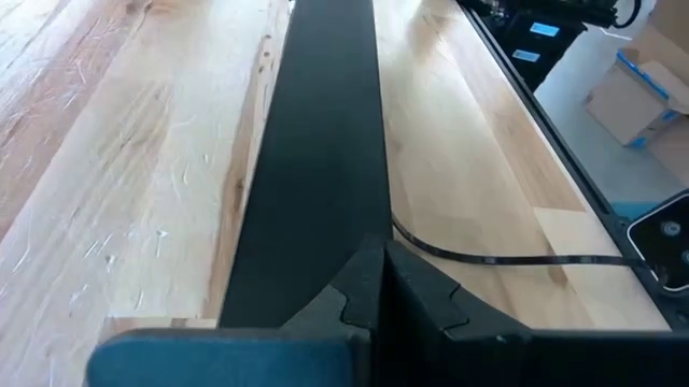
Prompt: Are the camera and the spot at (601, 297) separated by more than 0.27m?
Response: nope

